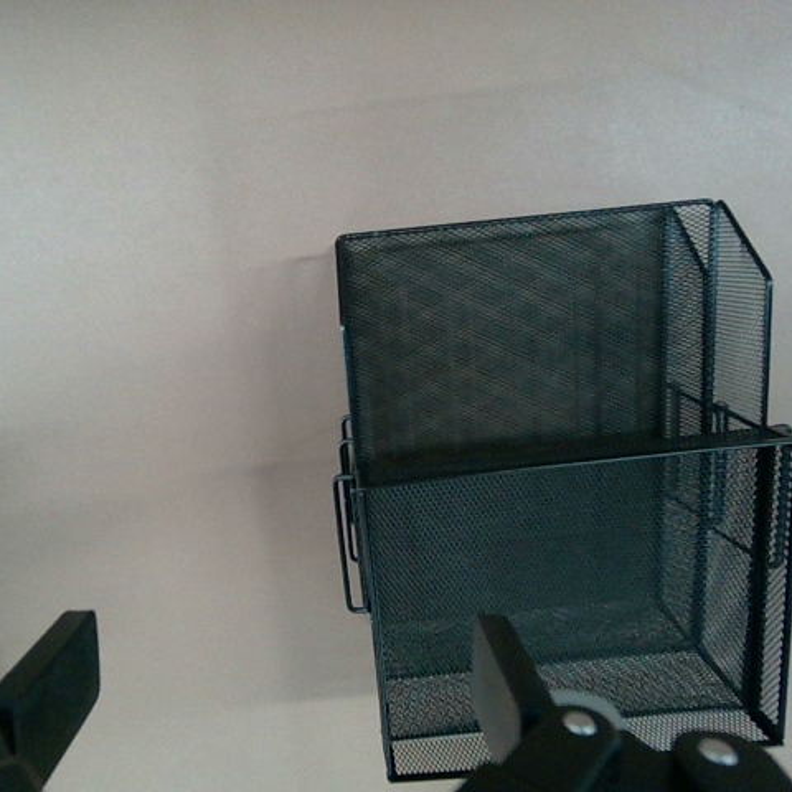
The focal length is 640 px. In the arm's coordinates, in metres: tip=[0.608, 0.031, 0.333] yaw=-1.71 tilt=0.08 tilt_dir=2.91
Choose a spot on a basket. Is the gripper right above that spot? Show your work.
Basket: at (485, 421)
Where the gripper would land: (318, 393)
Offset right in the picture ≈ 0.128 m
Offset up in the picture ≈ -0.022 m
Picture right, in the arm's axes = (cos(yaw), sin(yaw)) = (cos(-1.71), sin(-1.71)) = (-0.139, -0.990)
Picture up, in the arm's axes = (-sin(yaw), cos(yaw)) = (0.990, -0.139)
Move = offset right × picture right + offset up × picture up = 0.128 × (-0.139, -0.990) + (-0.022) × (0.990, -0.139) = (-0.040, -0.124) m
Target = tip + move = (0.608, 0.031) + (-0.040, -0.124) = (0.568, -0.093) m
Distance to move = √((-0.040)² + (-0.124)²) = 0.130 m
Lined up (within 0.02 m)? 0.130 ≥ 0.02, so no
